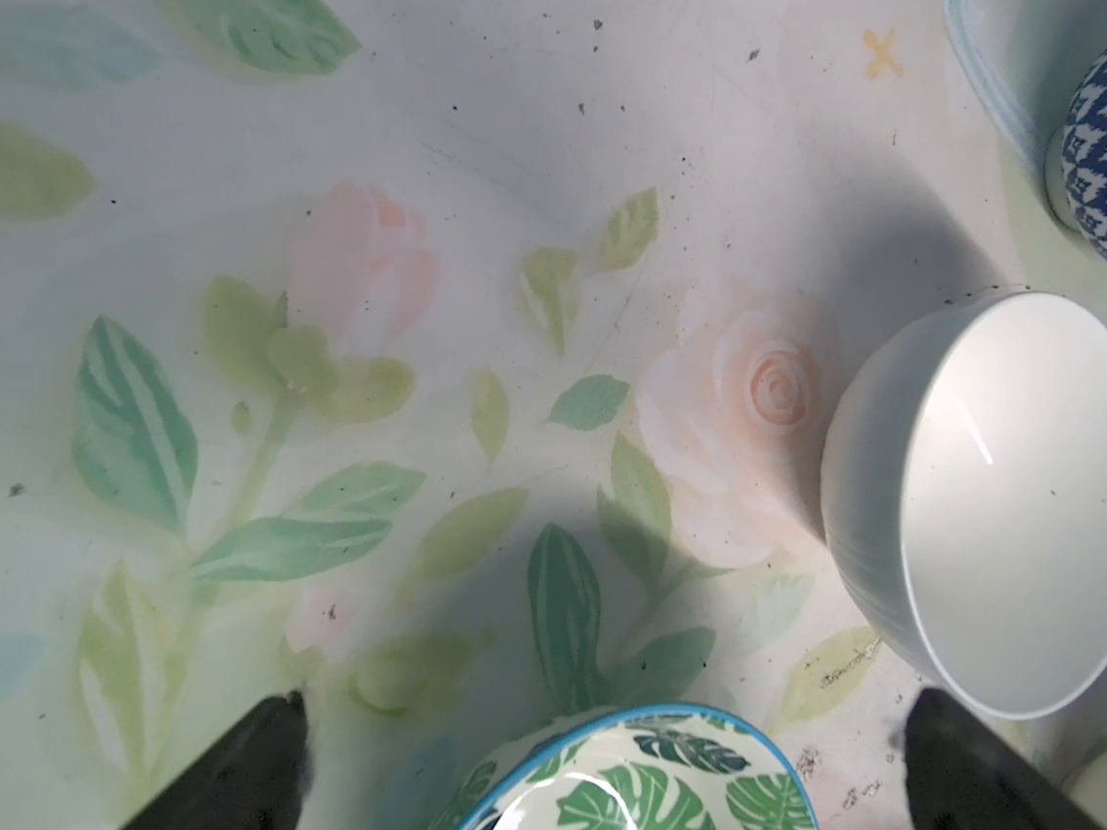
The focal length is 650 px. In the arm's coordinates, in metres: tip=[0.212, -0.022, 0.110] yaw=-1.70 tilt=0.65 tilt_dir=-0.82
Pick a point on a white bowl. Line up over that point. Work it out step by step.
White bowl: pixel (988, 447)
Where the gripper would land: (447, 526)
Gap right in the image ≈ 0.201 m
Gap up in the image ≈ 0.011 m
Image right, in the arm's axes = (cos(yaw), sin(yaw)) = (cos(-1.70), sin(-1.70)) = (-0.129, -0.992)
Image up, in the arm's axes = (-sin(yaw), cos(yaw)) = (0.992, -0.129)
Move = gap right · image right + gap up · image up = 0.201 · (-0.129, -0.992) + 0.011 · (0.992, -0.129) = (-0.015, -0.201) m
Target = tip + move = (0.212, -0.022) + (-0.015, -0.201) = (0.197, -0.223) m
Length of the move = √((-0.015)² + (-0.201)²) = 0.202 m
Already lined up (within 0.02 m)? 0.202 ≥ 0.02, so no
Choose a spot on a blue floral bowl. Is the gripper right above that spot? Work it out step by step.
Blue floral bowl: pixel (665, 786)
Where the gripper would land: (447, 526)
Gap right in the image ≈ 0.062 m
Gap up in the image ≈ -0.077 m
Image right, in the arm's axes = (cos(yaw), sin(yaw)) = (cos(-1.70), sin(-1.70)) = (-0.129, -0.992)
Image up, in the arm's axes = (-sin(yaw), cos(yaw)) = (0.992, -0.129)
Move = gap right · image right + gap up · image up = 0.062 · (-0.129, -0.992) + (-0.077) · (0.992, -0.129) = (-0.084, -0.052) m
Target = tip + move = (0.212, -0.022) + (-0.084, -0.052) = (0.128, -0.074) m
Length of the move = √((-0.084)² + (-0.052)²) = 0.099 m
Lined up (within 0.02 m)? 0.099 ≥ 0.02, so no
